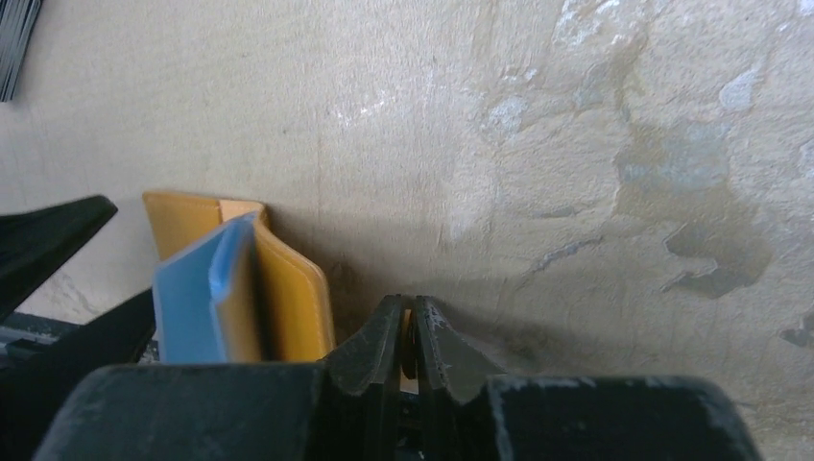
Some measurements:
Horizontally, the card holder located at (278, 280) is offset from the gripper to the left.
